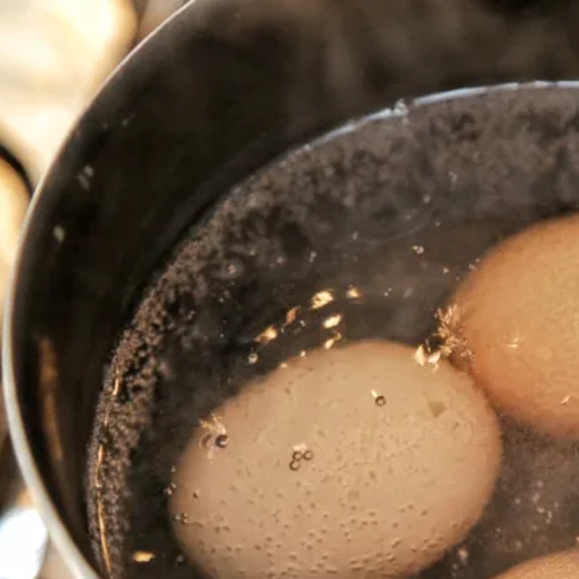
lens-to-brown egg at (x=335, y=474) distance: 294 millimeters
